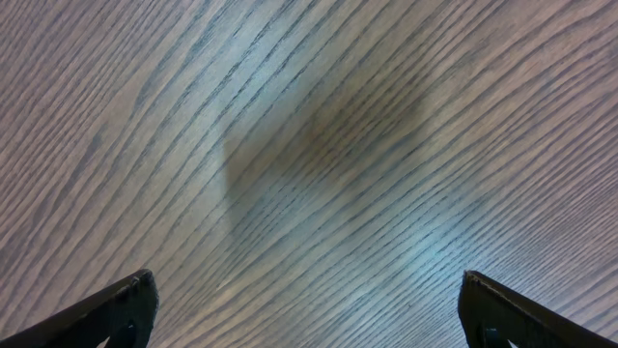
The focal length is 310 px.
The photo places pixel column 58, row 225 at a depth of 20 cm.
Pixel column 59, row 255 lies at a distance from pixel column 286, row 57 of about 20 cm.
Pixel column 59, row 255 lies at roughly 21 cm from the camera.
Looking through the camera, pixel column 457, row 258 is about 20 cm away.
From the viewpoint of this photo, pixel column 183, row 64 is 18 cm away.
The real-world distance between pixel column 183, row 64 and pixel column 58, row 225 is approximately 14 cm.
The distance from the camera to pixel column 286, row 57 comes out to 18 cm.
